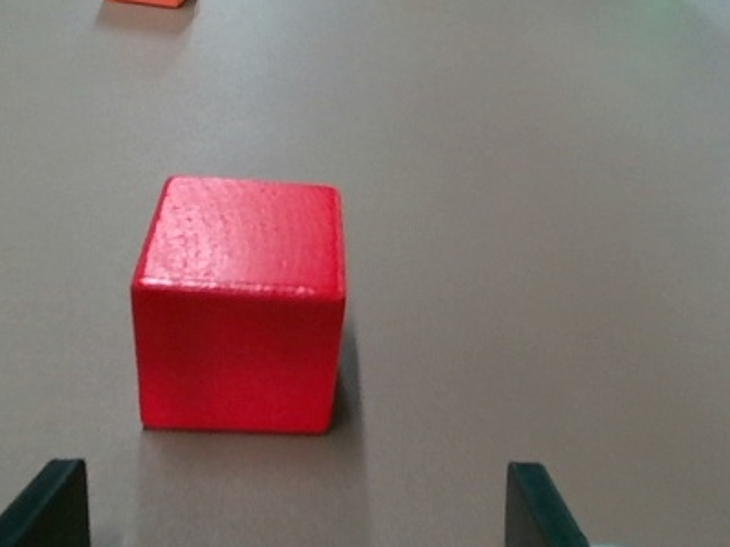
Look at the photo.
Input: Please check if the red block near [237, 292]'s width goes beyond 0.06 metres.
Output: no
